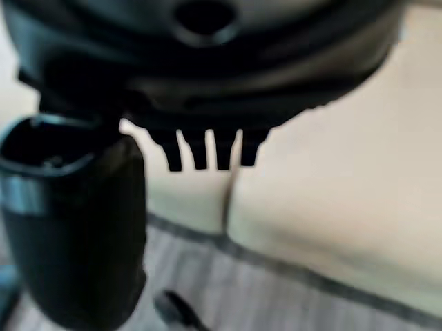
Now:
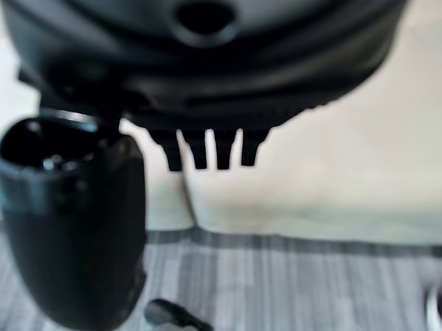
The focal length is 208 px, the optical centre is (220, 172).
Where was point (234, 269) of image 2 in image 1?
[251, 288]
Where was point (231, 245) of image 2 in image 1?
[253, 262]
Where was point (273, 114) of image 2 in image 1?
on the gripper
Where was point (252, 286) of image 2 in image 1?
[265, 312]
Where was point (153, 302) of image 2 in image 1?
[166, 294]
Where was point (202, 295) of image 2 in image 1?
[213, 302]
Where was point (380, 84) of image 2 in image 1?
out of view
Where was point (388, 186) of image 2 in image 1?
out of view
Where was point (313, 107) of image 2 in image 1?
on the gripper
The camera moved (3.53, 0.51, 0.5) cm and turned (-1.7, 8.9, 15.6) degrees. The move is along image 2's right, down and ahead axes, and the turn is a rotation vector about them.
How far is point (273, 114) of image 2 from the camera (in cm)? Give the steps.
In image 1: it moves with the camera, so can't triangulate
Depth by eye: about 6.9 cm
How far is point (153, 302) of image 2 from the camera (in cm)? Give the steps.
In image 1: (166, 294)
Lens distortion: small
Corrected for the turn = (166, 294) rotated by (1.7, -8.9, -15.6) degrees = (167, 305)
Disparity in x = 167 - 153 = 14 px
Pixels from centre = 167 - 220 = -53 px
Depth = (focal length * move right - pixels from centre * move ahead) / disparity = (208 * 3.53 - (-53) * 0.5) / 14 = (734.24 - (-26.5)) / 14 = 760.74 / 14 = 54.3 cm
